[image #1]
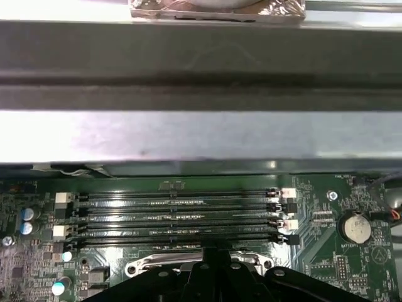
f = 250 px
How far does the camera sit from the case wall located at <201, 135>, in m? around 0.03 meters
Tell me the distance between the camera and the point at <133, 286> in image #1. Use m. around 0.10 meters
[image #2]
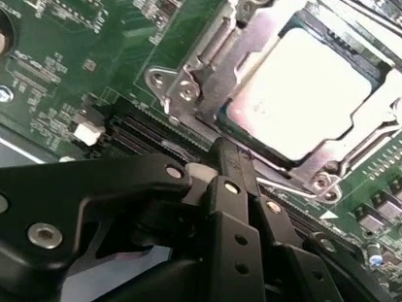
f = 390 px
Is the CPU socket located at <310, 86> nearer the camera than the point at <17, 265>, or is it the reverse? the point at <17, 265>
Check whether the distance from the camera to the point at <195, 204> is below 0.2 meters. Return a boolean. true
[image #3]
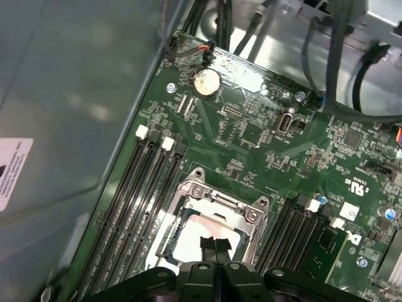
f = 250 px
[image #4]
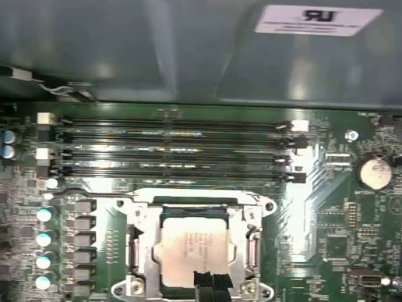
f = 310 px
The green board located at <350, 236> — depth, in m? around 0.20 meters
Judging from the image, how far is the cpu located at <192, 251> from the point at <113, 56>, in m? around 0.12 meters
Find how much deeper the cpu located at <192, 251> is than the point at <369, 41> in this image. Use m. around 0.08 meters
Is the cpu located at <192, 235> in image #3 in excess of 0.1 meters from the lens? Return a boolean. true
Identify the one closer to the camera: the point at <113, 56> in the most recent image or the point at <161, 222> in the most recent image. the point at <113, 56> in the most recent image
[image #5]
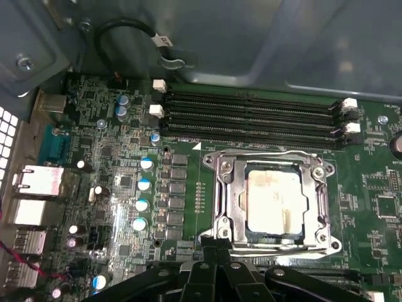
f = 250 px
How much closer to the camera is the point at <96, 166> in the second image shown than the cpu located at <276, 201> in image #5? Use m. 0.08 meters
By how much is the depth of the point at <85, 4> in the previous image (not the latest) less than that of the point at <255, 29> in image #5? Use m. 0.06 meters
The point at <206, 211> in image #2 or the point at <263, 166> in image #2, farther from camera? the point at <263, 166> in image #2
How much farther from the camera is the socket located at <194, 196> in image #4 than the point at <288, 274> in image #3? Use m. 0.09 meters
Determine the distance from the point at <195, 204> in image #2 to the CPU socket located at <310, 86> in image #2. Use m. around 0.07 meters
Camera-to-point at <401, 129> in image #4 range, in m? around 0.20 meters
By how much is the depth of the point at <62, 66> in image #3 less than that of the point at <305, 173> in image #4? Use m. 0.10 meters
